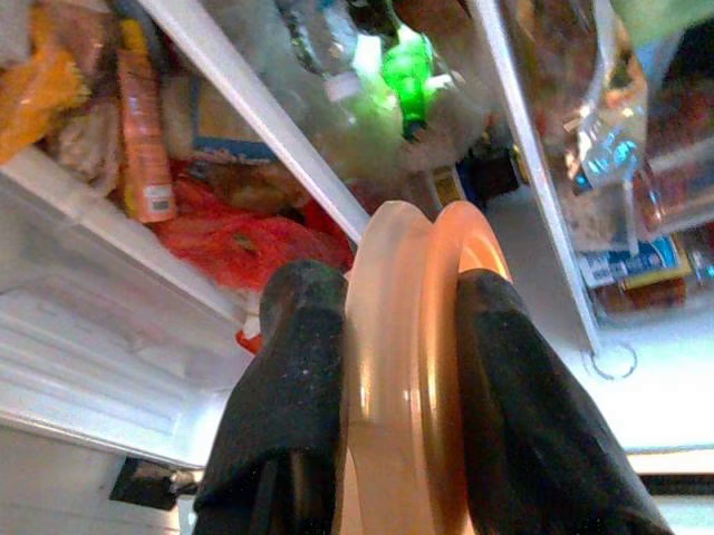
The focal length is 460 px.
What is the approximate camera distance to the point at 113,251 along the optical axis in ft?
1.48

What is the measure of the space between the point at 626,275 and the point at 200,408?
0.68 meters

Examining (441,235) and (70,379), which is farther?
(70,379)

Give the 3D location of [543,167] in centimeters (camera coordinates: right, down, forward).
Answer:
(12.4, -6.8, 30.7)

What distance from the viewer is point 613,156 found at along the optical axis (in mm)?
272

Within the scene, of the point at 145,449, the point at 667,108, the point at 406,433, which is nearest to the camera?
the point at 406,433

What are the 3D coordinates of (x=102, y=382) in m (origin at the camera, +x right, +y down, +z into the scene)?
(-0.370, 0.165, 0.649)

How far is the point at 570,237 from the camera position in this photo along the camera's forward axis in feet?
1.24

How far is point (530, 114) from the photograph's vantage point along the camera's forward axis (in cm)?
27.3

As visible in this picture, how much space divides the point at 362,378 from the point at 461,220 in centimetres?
5.5

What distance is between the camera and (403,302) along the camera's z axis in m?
0.08

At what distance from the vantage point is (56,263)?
504 millimetres

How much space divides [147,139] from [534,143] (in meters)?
0.33

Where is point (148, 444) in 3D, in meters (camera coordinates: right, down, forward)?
(-0.325, 0.272, 0.698)

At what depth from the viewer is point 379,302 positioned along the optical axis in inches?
3.06

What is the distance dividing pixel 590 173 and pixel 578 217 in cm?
8.1

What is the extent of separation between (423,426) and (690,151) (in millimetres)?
347

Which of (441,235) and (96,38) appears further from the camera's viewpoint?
(96,38)

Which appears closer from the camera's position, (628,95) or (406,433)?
(406,433)

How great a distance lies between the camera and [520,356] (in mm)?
64

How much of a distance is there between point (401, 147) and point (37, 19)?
36.5 centimetres

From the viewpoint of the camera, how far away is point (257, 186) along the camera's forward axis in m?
0.49

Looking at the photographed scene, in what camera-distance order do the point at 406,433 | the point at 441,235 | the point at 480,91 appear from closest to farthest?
the point at 406,433 → the point at 441,235 → the point at 480,91
